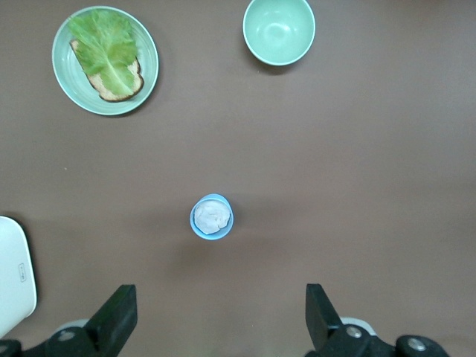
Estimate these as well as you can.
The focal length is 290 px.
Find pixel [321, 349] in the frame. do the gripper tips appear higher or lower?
In the frame, the gripper tips appear higher than pixel [321, 349].
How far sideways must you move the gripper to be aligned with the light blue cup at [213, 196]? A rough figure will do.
About 4 cm left.
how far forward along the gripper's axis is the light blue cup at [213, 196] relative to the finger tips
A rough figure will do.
Looks like 41 cm.
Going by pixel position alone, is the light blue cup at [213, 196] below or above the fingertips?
In the shot, the light blue cup at [213, 196] is above the fingertips.
